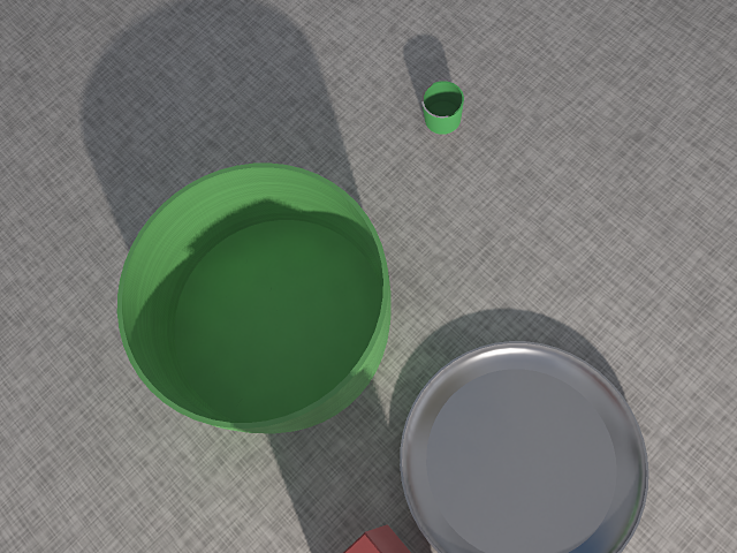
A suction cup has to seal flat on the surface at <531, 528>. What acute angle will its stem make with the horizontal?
~90°.

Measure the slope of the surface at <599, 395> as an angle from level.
~23°.

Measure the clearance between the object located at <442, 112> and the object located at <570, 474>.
~16.5 centimeters.

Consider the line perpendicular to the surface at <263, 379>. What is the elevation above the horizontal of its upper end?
~90°.

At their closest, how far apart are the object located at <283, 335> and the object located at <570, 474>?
~3.2 centimeters.

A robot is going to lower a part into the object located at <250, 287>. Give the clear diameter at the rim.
~15.8 centimeters.

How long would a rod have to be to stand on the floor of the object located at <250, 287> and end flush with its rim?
~7.6 centimeters.

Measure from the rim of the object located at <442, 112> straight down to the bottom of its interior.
~2.3 centimeters.

